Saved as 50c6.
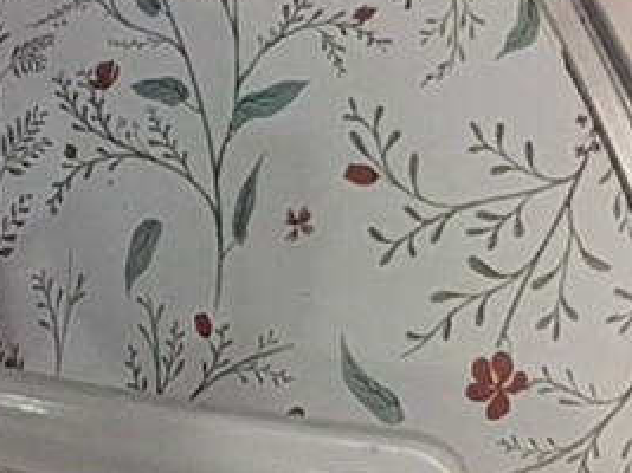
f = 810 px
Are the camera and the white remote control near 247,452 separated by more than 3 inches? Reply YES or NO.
YES
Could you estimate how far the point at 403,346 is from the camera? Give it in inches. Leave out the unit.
9.6
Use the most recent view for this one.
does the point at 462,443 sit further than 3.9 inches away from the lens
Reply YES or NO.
YES
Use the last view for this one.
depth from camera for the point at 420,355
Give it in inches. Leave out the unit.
9.5
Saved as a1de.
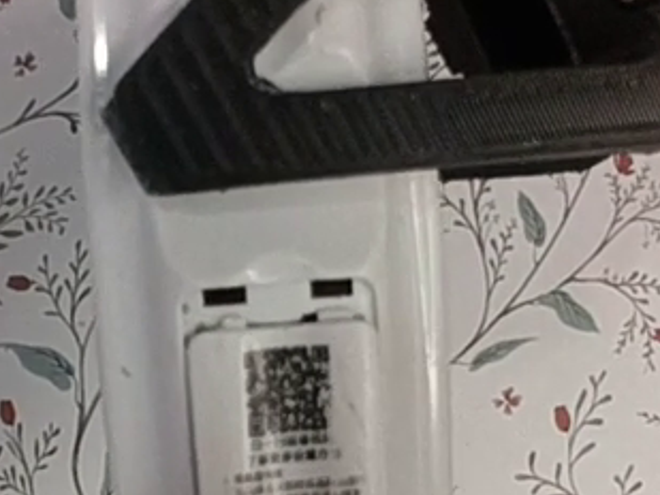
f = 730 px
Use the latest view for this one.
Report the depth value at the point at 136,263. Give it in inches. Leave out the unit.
3.5
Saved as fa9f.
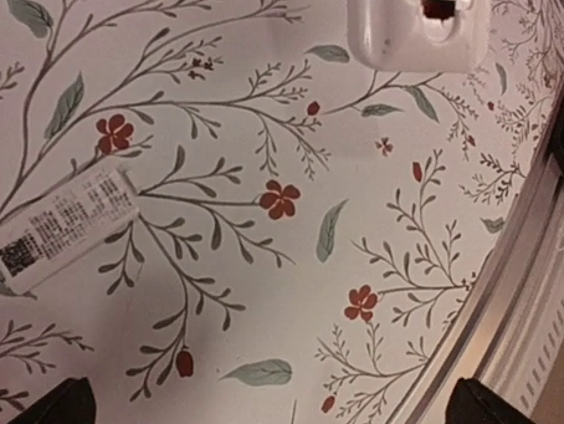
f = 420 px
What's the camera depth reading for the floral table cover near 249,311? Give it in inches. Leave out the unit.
6.6
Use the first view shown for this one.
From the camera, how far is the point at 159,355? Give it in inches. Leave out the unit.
10.2
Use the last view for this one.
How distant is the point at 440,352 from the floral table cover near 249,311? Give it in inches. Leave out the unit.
4.6
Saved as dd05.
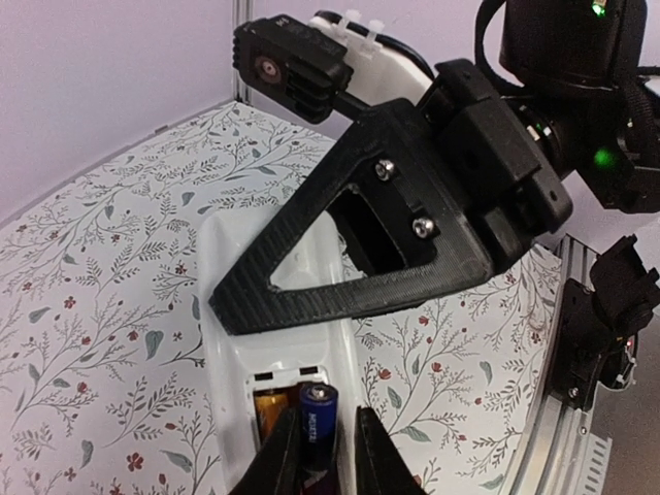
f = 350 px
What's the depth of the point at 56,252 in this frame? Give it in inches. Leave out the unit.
14.5
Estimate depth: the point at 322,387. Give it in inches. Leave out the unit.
3.5
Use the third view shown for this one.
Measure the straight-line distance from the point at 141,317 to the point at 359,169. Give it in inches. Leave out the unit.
4.8
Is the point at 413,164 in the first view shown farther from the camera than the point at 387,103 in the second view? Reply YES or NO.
YES
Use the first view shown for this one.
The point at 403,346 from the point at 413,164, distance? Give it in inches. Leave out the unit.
2.3
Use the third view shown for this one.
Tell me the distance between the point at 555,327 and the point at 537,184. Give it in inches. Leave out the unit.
4.5
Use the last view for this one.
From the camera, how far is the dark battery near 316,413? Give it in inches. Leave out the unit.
3.3
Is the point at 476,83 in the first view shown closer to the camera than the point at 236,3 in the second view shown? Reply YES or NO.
NO
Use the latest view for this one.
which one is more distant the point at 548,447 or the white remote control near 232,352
point at 548,447
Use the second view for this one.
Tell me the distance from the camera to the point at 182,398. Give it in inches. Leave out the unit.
3.4
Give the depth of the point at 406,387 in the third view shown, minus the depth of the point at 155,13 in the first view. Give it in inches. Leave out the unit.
-3.9
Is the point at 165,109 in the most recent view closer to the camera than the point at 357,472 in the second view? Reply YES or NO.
NO
